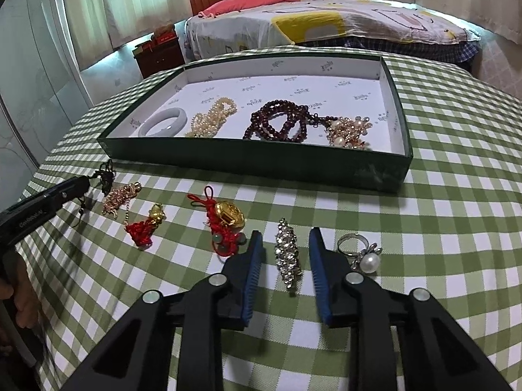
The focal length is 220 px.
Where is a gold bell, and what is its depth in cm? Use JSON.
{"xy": [229, 215], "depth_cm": 13.9}
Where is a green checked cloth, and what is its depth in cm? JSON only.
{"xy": [473, 141], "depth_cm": 17.1}
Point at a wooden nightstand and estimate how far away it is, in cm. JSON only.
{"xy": [165, 55], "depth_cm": 164.6}
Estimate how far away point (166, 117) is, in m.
0.265
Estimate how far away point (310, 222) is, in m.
0.139
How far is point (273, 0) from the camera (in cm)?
160.8
